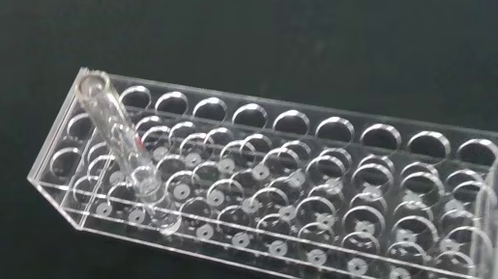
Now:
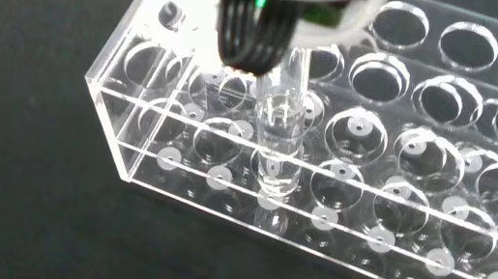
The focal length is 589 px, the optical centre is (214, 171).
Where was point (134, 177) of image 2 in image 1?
[84, 226]
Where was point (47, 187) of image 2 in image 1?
[30, 243]
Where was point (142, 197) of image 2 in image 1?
[90, 238]
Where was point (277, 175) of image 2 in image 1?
[161, 212]
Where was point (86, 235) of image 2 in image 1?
[57, 269]
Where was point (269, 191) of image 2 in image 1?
[165, 222]
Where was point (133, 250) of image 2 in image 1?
[87, 274]
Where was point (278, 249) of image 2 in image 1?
[177, 258]
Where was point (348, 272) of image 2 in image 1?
[221, 265]
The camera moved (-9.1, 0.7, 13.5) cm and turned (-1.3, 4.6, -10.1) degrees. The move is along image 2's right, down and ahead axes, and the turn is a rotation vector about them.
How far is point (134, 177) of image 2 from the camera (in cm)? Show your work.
In image 1: (84, 226)
Lens distortion: small
Without the rotation = (84, 226) rotated by (1.3, -4.6, 10.1) degrees = (27, 185)
Shift in x = 27 - 134 = -107 px
Pixels from centre = 27 - 214 = -187 px
Depth = (focal length * move right - pixels from centre * move ahead) / shift = (589 * (-9.1) - (-187) * 13.5) / (-107) = (-5359.9 - (-2524.5)) / (-107) = -2835.4 / (-107) = 26.5 cm
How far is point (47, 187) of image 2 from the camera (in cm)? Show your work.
In image 1: (30, 243)
Lens distortion: small
Without the rotation = (30, 243) rotated by (1.3, -4.6, 10.1) degrees = (-32, 193)
Shift in x = -32 - 47 = -79 px
Pixels from centre = -32 - 214 = -246 px
Depth = (focal length * move right - pixels from centre * move ahead) / shift = (589 * (-9.1) - (-246) * 13.5) / (-79) = (-5359.9 - (-3321)) / (-79) = -2038.9 / (-79) = 25.8 cm
